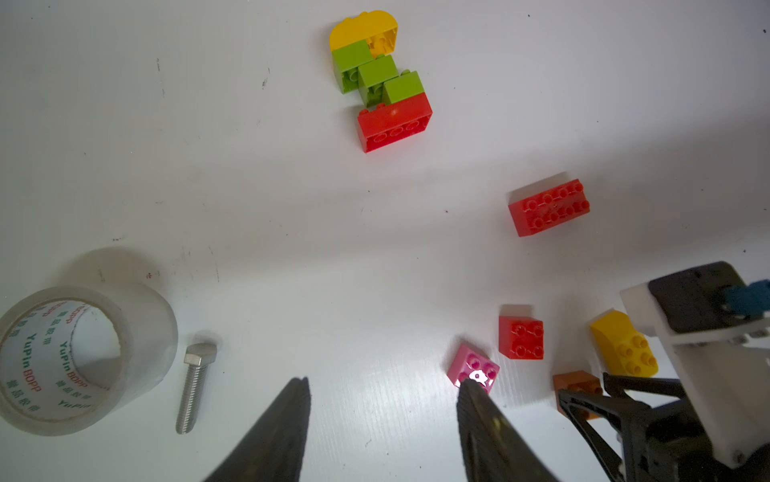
The gripper's remaining advance to be level with the tape roll near (73,384) is 8.3 centimeters.
The remaining forward travel before the fingers are even with the bolt near (201,352) is 9.6 centimeters.
In the tool frame, the red oblong studded plastic brick near (554,206) is offset from the fingertips by 16.0 centimeters right, 0.1 centimeters up and 17.6 centimeters forward.
With respect to the gripper tips, the lateral displacement of the bolt near (201,352) is 15.0 centimeters left.
I need to move sideways to line up with the tape roll near (73,384), and the move is 25.3 centimeters left.
